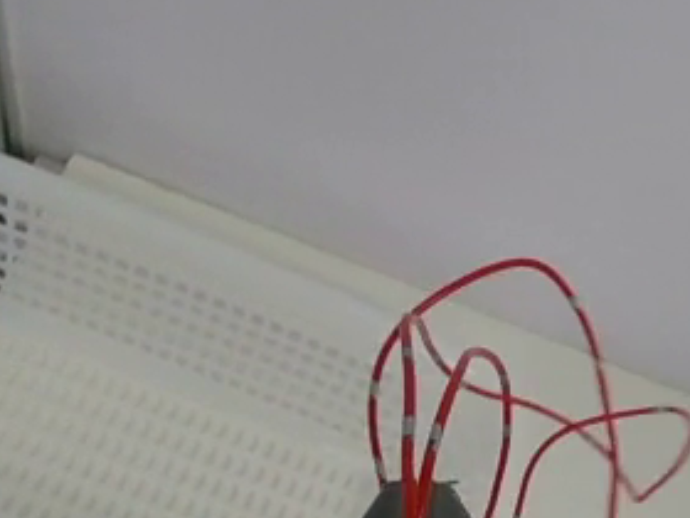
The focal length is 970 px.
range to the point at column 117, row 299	524 mm.
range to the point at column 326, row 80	487 mm.
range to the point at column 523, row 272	574 mm.
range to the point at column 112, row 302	525 mm.
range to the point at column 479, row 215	539 mm.
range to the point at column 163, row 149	580 mm.
